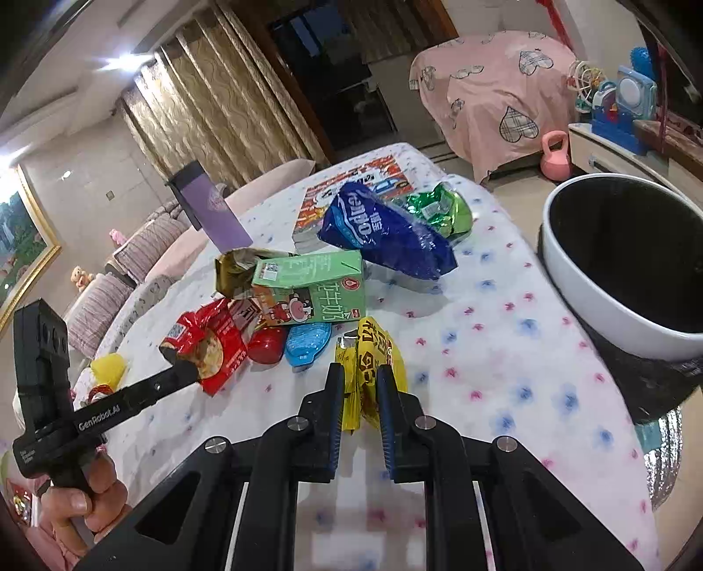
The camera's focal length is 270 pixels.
**Question:** I want the depth gap: how far behind the point at (465,300) is the point at (255,368) in centimeters? Answer in JSON.
**Answer:** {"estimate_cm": 4.4}

**Question:** Where in the image do you see the green foil wrapper, and how far from the camera (in centimeters)? Answer in JSON.
**Answer:** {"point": [439, 208], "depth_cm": 23.8}

**Question:** If I drew a straight line from the point at (193,388) to the yellow wrapper at (374,356), how long would it be in centimeters? Answer in JSON.
**Answer:** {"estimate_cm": 23.5}

**Question:** In the actual world, the point at (353,133) is how far from the green milk carton at (317,286) in centimeters? Answer in JSON.
**Answer:** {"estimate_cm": 357.5}

